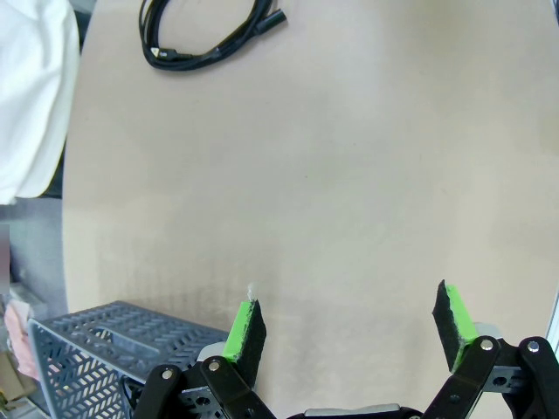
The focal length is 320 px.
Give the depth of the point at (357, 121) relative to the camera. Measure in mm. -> 257 mm
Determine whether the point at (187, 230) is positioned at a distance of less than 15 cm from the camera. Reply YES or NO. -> NO
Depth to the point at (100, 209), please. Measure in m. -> 0.351 m
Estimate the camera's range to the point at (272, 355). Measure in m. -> 0.293 m
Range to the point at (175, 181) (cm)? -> 31.3 cm
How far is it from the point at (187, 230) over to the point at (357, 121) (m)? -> 0.194 m
